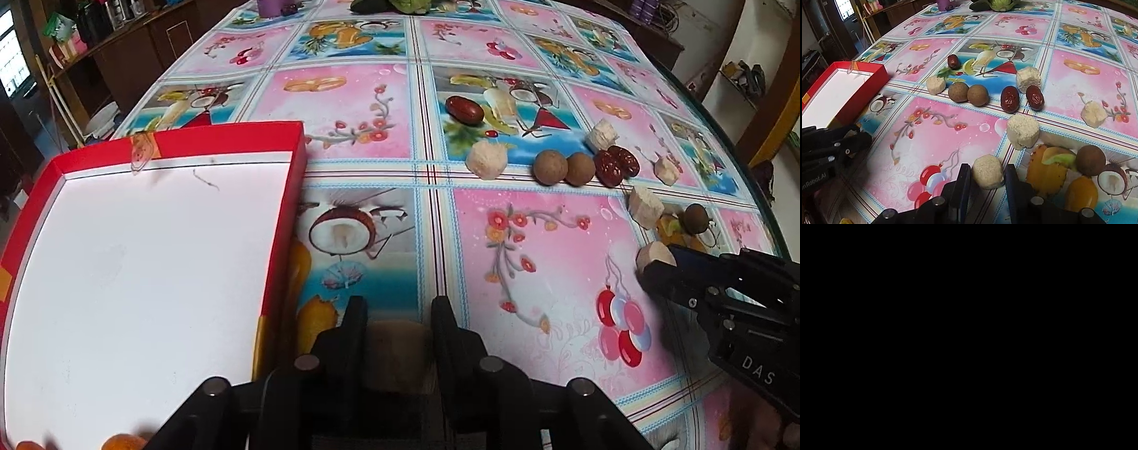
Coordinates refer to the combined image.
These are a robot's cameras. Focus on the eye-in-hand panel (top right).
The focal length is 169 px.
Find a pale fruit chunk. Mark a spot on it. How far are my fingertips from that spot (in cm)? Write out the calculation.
Where the fingertips would meet: at (989, 171), depth ≈ 12.9 cm
Pale fruit chunk: at (988, 171), depth ≈ 11.4 cm
Ahead = object depth - fingertip depth = 11.4 - 12.9 = -1.5 cm
Right of the fingertips ≈ -0.1 cm
Down from the fingertips ≈ -0.4 cm
Distance = √(ahead² + right² + down²) = √((-1.5)² + (-0.1)² + (-0.4)²) = 1.6 cm
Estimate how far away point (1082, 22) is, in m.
0.296
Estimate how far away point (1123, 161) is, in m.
0.115
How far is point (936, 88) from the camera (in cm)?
18.4
